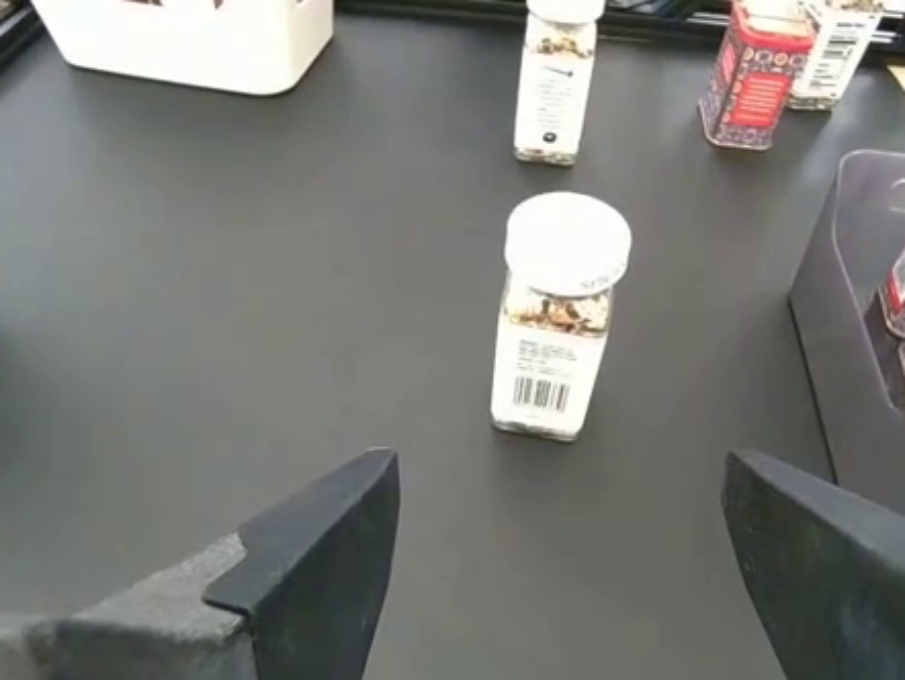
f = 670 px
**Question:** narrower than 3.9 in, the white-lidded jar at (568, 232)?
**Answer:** yes

